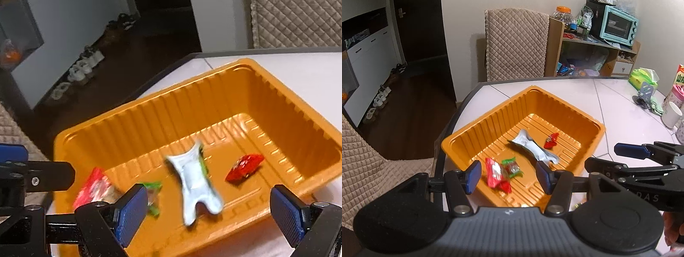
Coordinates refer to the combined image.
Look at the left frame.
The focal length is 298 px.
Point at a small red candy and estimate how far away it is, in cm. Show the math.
Location: (245, 166)
Opposite edges: (229, 183), (259, 154)
Apparent size = √((259 - 229)² + (183 - 154)²) = 42 px
Real size ≈ 4.7 cm
Depth = focal length × real size / apparent size = 298 × 4.7 / 42 = 33.3 cm
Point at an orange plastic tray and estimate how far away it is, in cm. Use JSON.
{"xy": [293, 98], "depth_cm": 31.1}
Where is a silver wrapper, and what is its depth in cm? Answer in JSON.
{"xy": [195, 182], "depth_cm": 30.0}
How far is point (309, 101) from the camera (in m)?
0.41
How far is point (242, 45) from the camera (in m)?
1.45
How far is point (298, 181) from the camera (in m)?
0.30
